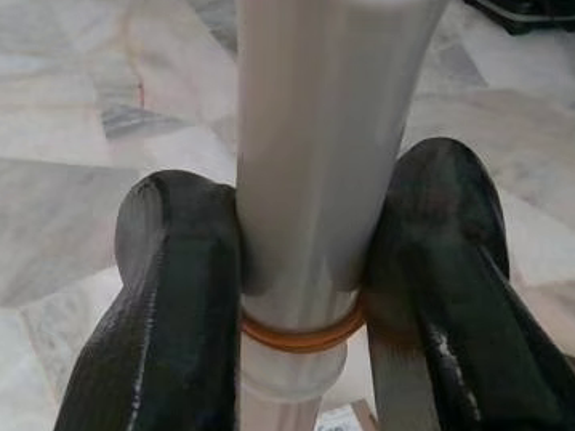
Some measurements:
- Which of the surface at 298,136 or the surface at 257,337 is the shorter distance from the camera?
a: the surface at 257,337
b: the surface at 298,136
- b
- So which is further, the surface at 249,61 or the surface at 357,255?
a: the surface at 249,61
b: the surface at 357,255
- b
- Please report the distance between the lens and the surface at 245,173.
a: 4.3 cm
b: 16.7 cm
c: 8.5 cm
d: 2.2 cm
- c
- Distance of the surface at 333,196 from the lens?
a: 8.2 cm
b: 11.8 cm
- a
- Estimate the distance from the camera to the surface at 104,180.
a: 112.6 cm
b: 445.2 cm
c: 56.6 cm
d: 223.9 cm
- a
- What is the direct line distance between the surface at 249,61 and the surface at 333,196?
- 2.1 cm
